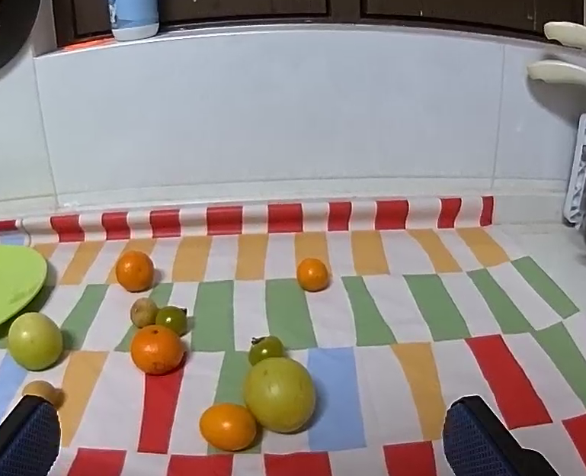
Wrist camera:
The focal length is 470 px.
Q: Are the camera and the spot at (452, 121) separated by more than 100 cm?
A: no
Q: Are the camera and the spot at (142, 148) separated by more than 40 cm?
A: yes
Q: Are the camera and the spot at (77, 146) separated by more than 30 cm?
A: yes
